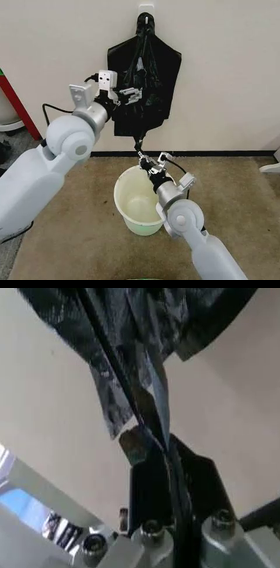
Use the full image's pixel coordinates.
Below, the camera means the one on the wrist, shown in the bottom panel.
Q1. How far are the surface at (245, 318) and the surface at (118, 486) from each other?
1: 25.1cm
2: 38.0cm
A1. 2

Q2. Depth of the surface at (118, 486) from the viewer?
1: 31.7cm
2: 63.2cm
3: 250.7cm
4: 125.9cm
A2. 2

Q3. From the camera's point of view, is the surface at (190, 460) more than 20cm away?
1: Yes
2: No
A3. 2

Q4. In this image, which is closer: the surface at (69, 465) or the surface at (245, 318)?
1: the surface at (245, 318)
2: the surface at (69, 465)
A4. 1

Q5. Could you check which is nearer to the camera, the surface at (271, 300) or the surface at (106, 463)?
1: the surface at (271, 300)
2: the surface at (106, 463)
A5. 1

